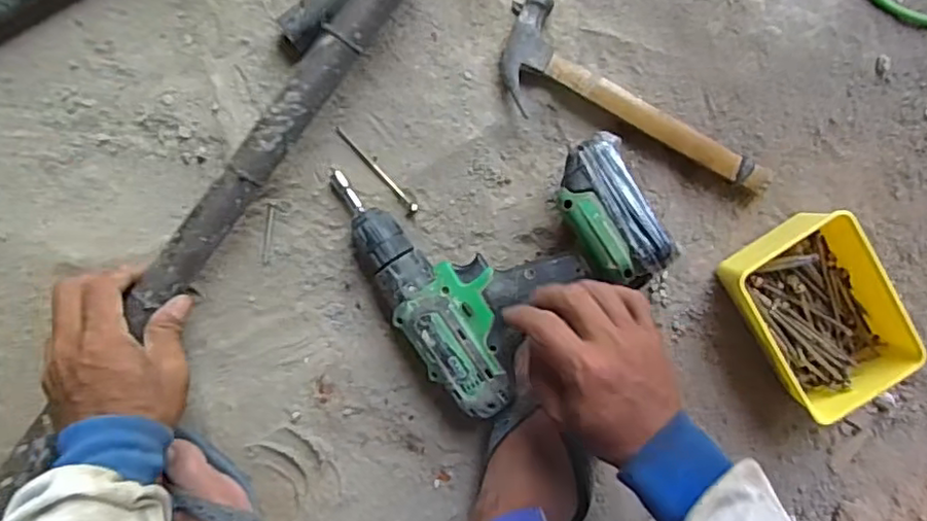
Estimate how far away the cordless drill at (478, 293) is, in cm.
52.5
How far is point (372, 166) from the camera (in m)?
0.550
